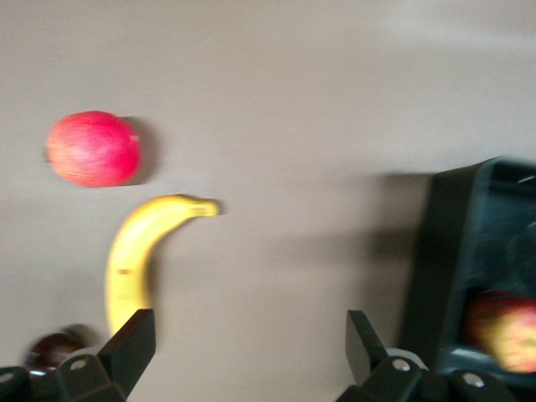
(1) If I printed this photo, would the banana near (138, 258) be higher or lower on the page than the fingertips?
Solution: Higher.
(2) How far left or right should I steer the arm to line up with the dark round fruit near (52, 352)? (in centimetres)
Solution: 21.0 to the left
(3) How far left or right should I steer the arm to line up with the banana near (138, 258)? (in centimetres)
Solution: 12.4 to the left
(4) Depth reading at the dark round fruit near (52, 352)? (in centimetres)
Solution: 32.5
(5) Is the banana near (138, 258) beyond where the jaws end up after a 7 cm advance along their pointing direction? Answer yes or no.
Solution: Yes.
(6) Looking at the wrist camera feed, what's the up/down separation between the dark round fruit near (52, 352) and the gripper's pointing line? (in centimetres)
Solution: 10.1 down
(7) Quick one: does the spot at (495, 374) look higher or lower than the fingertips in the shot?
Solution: Lower.
